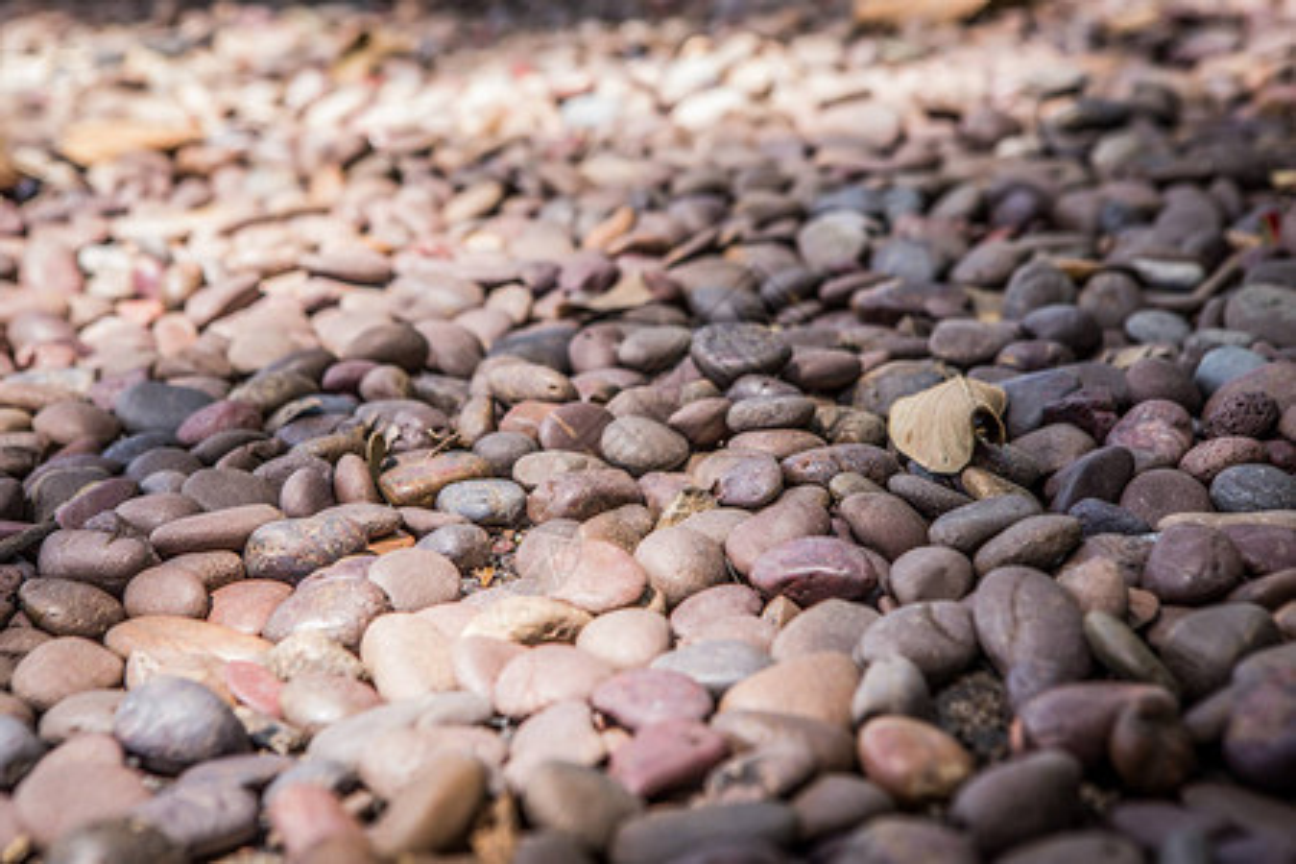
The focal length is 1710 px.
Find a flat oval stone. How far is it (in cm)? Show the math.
Pixel: (182, 637)
Endpoints: (108, 632), (269, 646)
Size in the image = √((269 − 108)² + (646 − 632)²) = 162 px
Physical size ≈ 5.4 cm
Depth = focal length × physical size / size in the image = 1710 × 5.4 / 162 = 57.0 cm
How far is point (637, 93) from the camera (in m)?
1.110
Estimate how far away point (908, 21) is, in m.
1.222
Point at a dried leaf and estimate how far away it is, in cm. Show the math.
Pixel: (122, 139)
Endpoints: (59, 145), (200, 131)
Size in the image = √((200 − 59)² + (145 − 131)²) = 142 px
Physical size ≈ 8.3 cm
Depth = focal length × physical size / size in the image = 1710 × 8.3 / 142 = 100.0 cm
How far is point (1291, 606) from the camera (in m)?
0.522
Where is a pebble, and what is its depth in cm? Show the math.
Pixel: (1029, 632)
Endpoints: (995, 571), (1058, 684)
Size in the image = √((1058 − 995)² + (684 − 571)²) = 129 px
Physical size ≈ 3.9 cm
Depth = focal length × physical size / size in the image = 1710 × 3.9 / 129 = 51.7 cm
